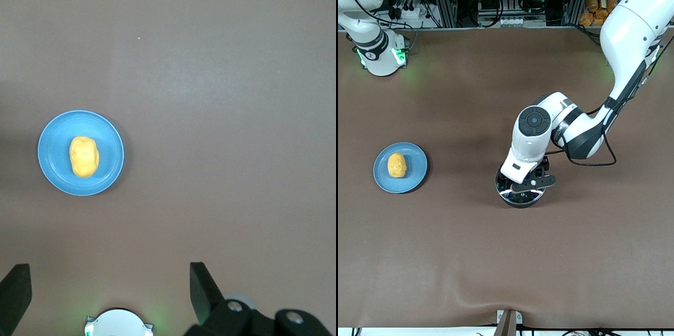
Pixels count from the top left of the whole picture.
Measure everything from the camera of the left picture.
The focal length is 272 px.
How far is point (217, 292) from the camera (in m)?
0.12
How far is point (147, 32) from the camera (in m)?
0.58
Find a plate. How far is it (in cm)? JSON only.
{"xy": [53, 171], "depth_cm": 64.4}
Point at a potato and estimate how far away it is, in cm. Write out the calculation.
Pixel: (84, 157)
Edges: (84, 136), (84, 177)
Size in the image = 177 - 136 = 41 px
True size ~ 9.2 cm
Distance = focal length * true size / size in the image = 272 * 9.2 / 41 = 61.0 cm
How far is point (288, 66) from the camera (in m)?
0.58
